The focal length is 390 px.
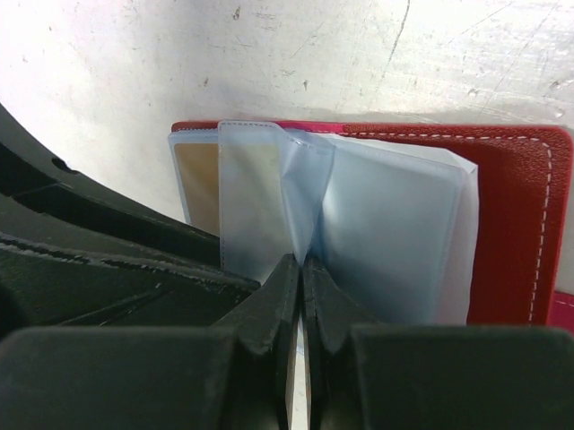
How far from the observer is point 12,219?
0.340ft

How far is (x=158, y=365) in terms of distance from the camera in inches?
1.26

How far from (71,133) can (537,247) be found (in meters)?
0.306

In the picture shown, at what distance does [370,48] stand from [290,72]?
3.2cm

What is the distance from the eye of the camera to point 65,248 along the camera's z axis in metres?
0.109

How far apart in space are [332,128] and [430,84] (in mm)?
35

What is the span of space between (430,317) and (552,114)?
0.196 ft

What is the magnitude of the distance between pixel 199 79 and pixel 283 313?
0.385 feet

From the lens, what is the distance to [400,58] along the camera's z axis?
0.338 feet

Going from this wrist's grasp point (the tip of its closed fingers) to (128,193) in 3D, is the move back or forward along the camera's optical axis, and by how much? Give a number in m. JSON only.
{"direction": "forward", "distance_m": 0.110}

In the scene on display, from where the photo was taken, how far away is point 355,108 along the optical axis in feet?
0.388

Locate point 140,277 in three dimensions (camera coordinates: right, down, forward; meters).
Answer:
(-0.045, 0.019, 0.122)

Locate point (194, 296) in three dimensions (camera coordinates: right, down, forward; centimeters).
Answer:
(-3.1, 2.7, 13.1)

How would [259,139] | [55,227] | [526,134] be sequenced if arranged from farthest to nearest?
[259,139] > [55,227] > [526,134]

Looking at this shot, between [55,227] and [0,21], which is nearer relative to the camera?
[55,227]

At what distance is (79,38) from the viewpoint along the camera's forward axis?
23.1cm

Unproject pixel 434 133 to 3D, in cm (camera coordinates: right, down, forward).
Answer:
(4.0, -2.2, 10.3)

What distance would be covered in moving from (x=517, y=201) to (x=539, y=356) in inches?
2.84

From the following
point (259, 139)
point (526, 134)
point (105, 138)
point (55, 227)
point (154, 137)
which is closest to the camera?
point (526, 134)

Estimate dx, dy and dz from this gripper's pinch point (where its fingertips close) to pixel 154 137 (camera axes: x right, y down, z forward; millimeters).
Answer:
(-75, -59, 61)

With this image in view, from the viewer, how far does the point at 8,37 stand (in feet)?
1.034

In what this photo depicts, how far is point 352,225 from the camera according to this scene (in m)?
0.118

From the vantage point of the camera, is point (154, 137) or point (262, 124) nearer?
point (262, 124)

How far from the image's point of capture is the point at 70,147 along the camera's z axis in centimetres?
30.6

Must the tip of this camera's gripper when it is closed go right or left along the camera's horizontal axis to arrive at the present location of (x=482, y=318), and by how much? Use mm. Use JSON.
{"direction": "right", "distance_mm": 50}

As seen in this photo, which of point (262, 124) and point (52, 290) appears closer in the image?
point (52, 290)

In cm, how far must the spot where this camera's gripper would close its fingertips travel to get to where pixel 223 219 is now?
3.4
